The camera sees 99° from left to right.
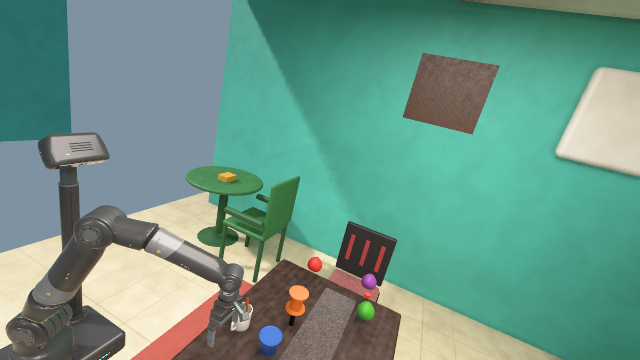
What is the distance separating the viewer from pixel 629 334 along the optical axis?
96.54 inches

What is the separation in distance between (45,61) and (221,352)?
6.104 meters

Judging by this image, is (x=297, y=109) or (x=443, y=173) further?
(x=297, y=109)

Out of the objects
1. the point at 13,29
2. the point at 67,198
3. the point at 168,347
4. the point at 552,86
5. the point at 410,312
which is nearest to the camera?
the point at 67,198

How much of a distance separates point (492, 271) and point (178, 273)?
310.8 cm

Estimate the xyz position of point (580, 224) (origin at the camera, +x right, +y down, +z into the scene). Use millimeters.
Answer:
(2323, 397, 2438)

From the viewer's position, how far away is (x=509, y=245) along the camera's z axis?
8.806ft

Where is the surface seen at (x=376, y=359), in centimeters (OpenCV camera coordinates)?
(27.1, 86.2, 131.3)

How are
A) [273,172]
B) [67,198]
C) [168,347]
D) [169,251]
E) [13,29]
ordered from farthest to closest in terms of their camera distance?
[13,29], [273,172], [168,347], [67,198], [169,251]

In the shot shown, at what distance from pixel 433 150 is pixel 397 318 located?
1766mm

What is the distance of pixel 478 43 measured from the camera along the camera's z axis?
8.117 feet

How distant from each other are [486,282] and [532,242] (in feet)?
1.961

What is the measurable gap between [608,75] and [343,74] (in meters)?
2.198

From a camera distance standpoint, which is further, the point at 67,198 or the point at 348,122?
the point at 348,122

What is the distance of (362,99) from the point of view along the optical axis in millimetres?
2960

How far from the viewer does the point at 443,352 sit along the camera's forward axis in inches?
95.73

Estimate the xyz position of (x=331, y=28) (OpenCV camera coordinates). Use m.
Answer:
(0.124, -1.631, 2.944)

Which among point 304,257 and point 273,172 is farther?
point 273,172

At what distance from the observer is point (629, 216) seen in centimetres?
230.1

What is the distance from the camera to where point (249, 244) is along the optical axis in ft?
10.884

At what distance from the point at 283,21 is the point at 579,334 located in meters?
4.406

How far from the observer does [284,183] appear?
100.03 inches

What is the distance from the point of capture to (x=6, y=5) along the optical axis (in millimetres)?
4046
